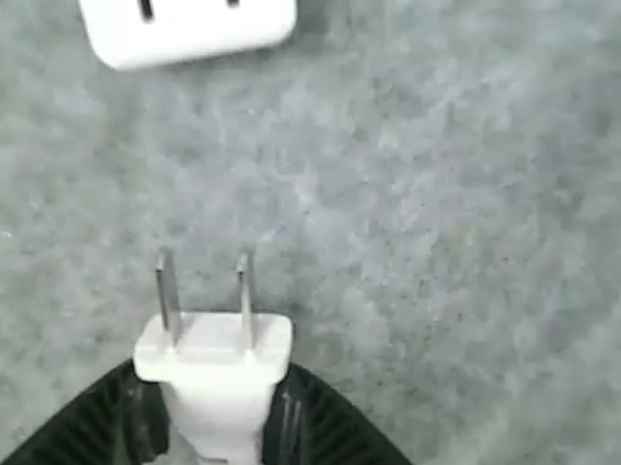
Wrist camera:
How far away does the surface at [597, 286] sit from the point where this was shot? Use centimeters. 14.9 cm
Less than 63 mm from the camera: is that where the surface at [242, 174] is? no
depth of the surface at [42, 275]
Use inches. 5.1 in
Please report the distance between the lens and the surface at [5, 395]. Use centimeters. 13.8 cm
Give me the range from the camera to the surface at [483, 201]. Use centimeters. 13.7 cm
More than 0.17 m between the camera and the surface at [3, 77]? no
